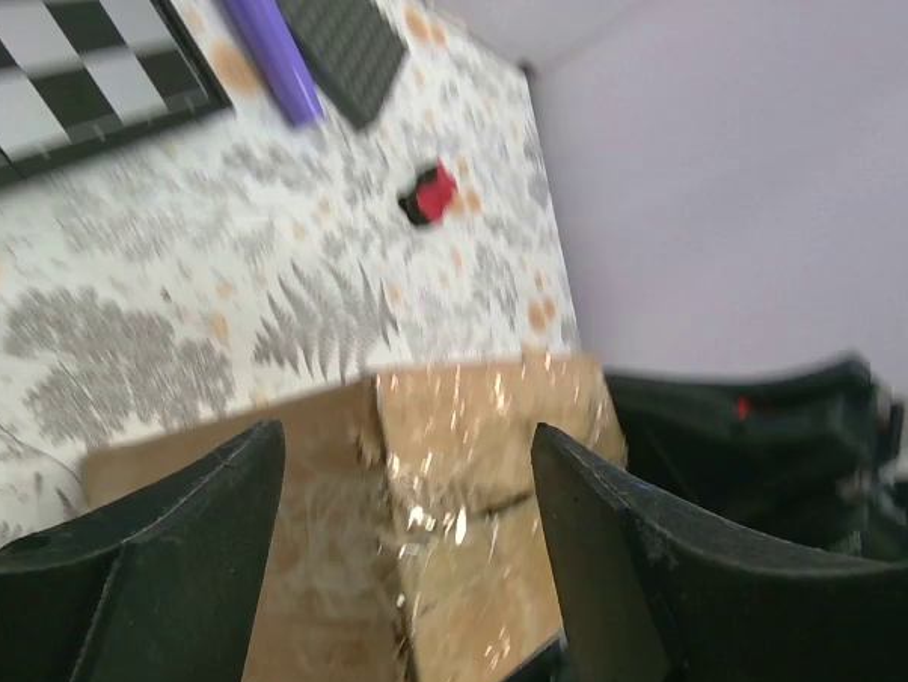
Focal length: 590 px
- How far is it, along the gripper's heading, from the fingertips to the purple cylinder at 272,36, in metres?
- About 0.387 metres
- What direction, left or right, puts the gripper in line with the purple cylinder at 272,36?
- Left
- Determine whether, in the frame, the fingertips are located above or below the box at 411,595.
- Above
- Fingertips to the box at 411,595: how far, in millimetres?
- About 51 millimetres
